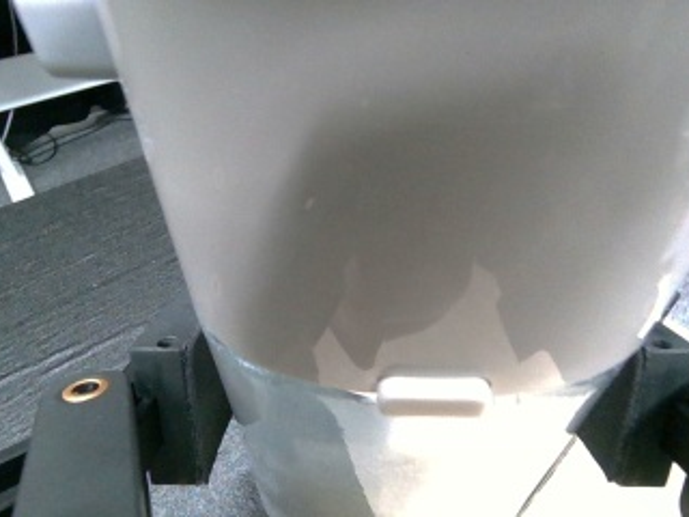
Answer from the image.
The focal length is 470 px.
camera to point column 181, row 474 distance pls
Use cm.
About 7.7 centimetres.

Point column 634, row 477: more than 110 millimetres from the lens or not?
no

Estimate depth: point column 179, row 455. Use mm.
It's roughly 76 millimetres from the lens.

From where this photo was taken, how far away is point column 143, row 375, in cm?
Point column 143, row 375 sits about 7.2 centimetres away.

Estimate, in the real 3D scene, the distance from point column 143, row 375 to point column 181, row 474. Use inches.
I'd say 0.7 inches.

